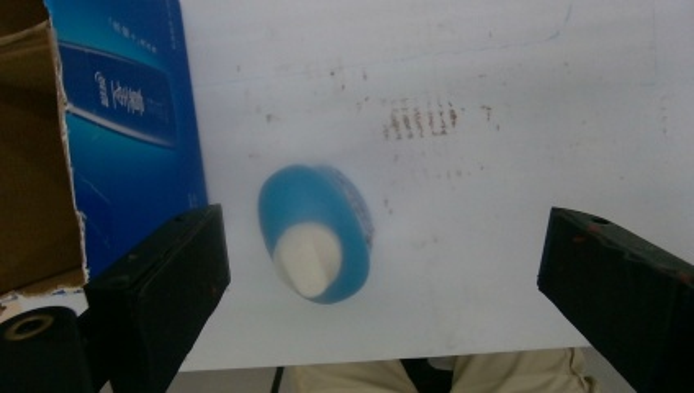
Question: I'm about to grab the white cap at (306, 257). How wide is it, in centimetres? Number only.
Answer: 3.3

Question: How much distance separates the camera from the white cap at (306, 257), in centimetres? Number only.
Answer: 16.1

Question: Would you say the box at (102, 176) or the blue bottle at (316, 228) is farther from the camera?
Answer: box

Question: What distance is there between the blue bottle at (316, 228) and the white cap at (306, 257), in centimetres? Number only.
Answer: 1.7

